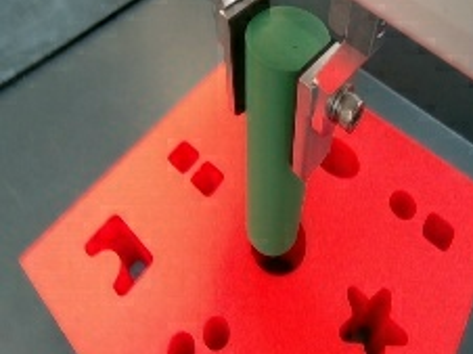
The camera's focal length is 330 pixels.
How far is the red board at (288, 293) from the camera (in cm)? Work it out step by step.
True size ≈ 24.9 cm
Opposite edges: (64, 216), (456, 351)
Size in the image = √((456 - 64)² + (351 - 216)²) = 415 px
Depth = focal length · true size / size in the image = 330 · 24.9 / 415 = 19.8 cm
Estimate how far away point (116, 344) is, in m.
0.18
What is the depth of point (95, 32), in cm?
39.6
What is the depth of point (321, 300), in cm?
19.1
